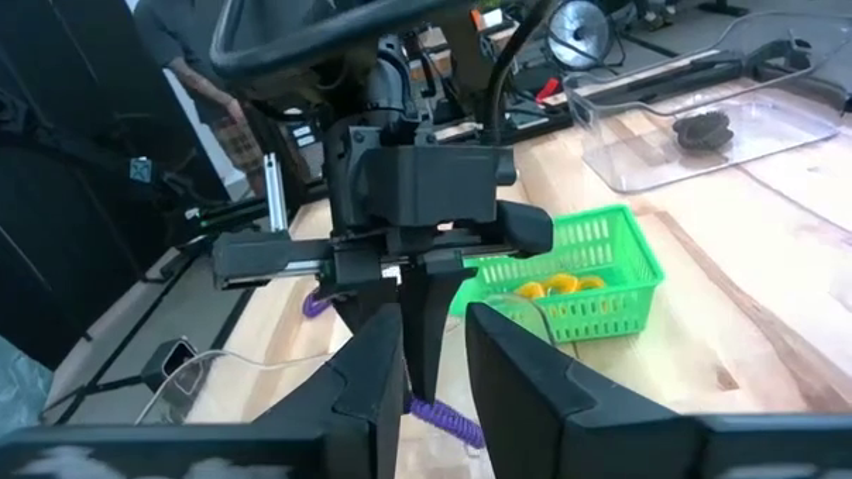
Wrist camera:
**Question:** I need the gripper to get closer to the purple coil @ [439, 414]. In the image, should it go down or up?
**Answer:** Down.

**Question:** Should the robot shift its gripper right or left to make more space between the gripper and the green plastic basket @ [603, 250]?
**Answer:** Left.

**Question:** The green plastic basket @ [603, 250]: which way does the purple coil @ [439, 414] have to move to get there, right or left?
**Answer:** Right.

